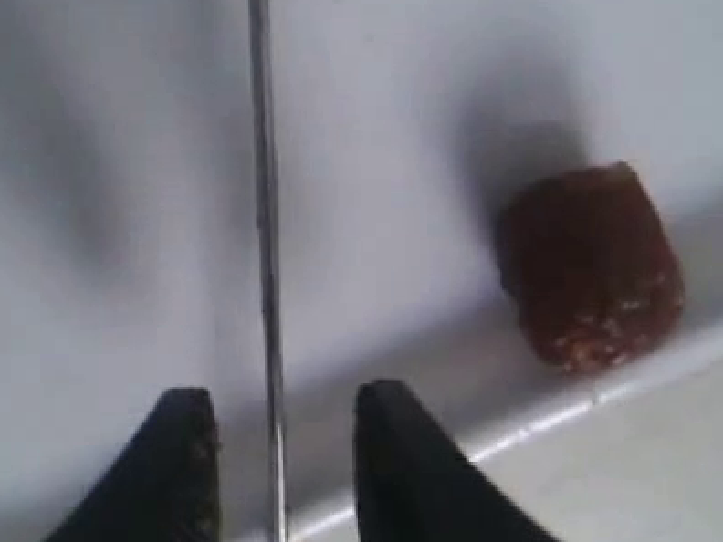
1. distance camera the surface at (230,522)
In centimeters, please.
14.3 cm
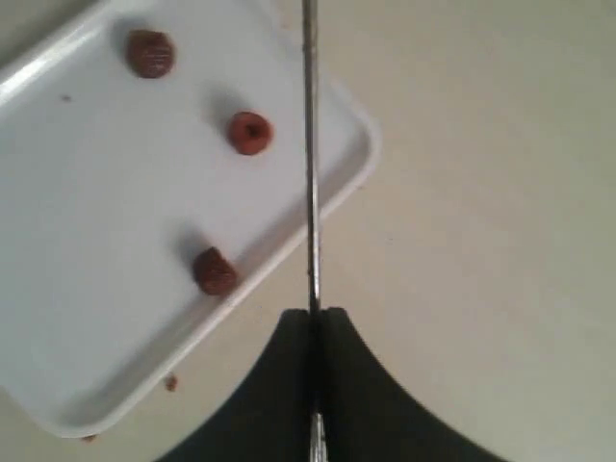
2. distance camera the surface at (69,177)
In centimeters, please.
28.3 cm
